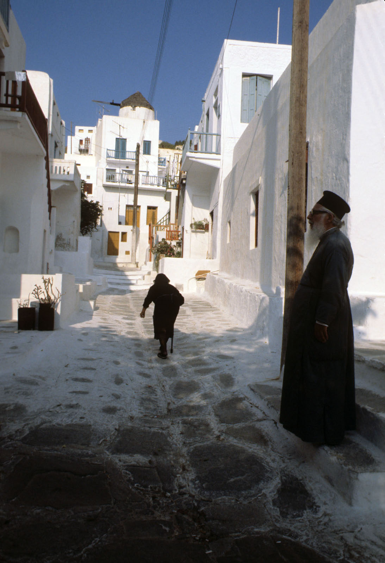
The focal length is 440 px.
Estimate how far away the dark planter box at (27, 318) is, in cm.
710.9
